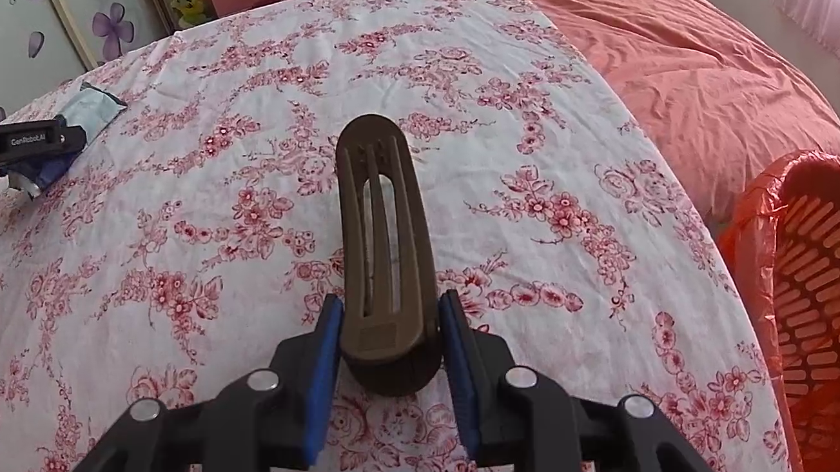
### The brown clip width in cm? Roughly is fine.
~3 cm.

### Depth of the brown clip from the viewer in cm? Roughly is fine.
~13 cm.

